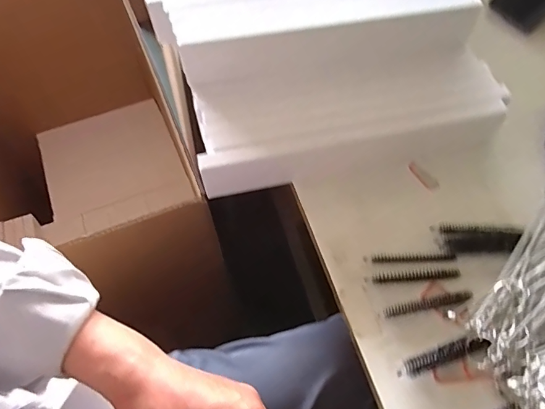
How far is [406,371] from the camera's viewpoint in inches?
12.96

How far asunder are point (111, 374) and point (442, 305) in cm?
27.0

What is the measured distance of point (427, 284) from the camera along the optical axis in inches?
14.73

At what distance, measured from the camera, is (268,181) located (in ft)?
1.410

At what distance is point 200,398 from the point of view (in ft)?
0.885

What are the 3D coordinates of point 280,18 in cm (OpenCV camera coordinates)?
(0.8, -19.0, 42.3)

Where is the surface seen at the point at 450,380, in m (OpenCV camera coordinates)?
(0.142, 0.141, 0.331)

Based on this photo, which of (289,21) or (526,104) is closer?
(289,21)

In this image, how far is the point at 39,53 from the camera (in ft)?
3.001

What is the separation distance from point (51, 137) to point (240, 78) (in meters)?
0.803

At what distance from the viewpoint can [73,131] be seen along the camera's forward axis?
41.80 inches

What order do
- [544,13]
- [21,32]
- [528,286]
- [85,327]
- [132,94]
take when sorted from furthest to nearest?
[132,94] → [21,32] → [544,13] → [528,286] → [85,327]

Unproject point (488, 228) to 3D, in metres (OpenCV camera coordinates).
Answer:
(0.205, 0.023, 0.394)

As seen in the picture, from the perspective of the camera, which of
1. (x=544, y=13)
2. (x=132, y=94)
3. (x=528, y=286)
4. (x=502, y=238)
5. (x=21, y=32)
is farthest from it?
(x=132, y=94)

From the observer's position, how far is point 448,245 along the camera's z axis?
390 mm

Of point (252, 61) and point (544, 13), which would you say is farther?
point (544, 13)

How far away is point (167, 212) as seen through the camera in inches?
20.32

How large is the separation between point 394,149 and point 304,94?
10.9cm

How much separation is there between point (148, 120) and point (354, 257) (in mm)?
852

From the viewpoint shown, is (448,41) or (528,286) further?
(448,41)

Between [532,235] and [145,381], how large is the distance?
0.343m

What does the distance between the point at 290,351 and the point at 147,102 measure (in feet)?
2.871

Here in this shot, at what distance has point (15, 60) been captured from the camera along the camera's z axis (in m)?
0.909
